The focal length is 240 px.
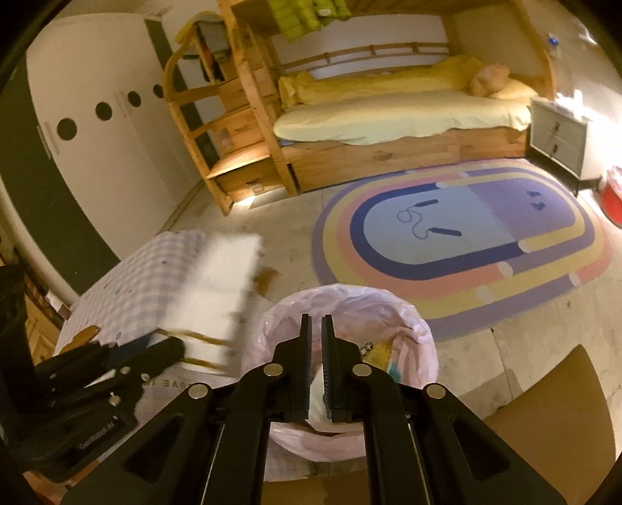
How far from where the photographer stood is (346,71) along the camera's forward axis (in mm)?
1793

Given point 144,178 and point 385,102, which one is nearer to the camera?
point 385,102

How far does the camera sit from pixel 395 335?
0.370m

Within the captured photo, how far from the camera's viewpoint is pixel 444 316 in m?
0.571

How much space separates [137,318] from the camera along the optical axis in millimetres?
260

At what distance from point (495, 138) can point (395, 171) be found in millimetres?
684

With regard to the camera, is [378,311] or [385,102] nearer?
[378,311]

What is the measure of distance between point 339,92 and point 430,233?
5.103ft

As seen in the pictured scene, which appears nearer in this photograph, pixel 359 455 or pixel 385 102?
pixel 359 455

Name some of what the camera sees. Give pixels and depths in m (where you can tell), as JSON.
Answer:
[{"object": "brown chair seat", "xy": [552, 400]}, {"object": "checked cloth", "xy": [135, 279], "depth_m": 0.338}, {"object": "pink plastic liner", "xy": [349, 295], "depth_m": 0.390}]

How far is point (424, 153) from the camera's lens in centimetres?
106.3

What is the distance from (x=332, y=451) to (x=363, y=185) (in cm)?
115.2

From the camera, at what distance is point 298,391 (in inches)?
2.79

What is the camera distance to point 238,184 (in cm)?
140.3

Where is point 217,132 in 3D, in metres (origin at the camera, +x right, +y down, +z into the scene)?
(-0.643, -0.886, 1.342)

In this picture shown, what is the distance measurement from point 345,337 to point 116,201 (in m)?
1.604

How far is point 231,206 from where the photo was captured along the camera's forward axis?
1.470 m

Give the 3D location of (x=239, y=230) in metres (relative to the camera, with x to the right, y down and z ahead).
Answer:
(-0.392, -0.180, 1.222)
